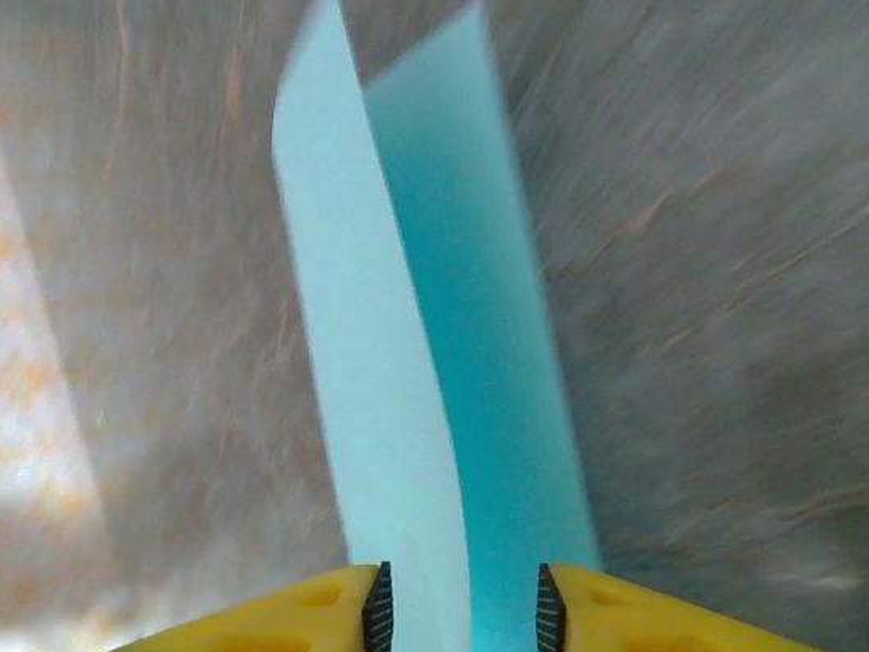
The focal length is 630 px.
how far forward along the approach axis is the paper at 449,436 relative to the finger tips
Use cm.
Approximately 6.1cm.
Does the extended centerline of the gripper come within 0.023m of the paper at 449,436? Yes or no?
Yes.
